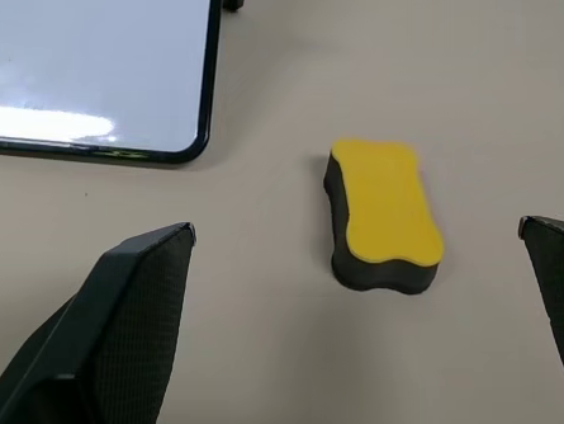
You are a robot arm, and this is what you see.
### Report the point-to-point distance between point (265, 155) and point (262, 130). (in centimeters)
1.8

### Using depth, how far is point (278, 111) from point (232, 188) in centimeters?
6.1

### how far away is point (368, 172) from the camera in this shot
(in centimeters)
20.1

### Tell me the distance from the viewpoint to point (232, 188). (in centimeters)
20.7

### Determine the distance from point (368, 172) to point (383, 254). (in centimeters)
4.2

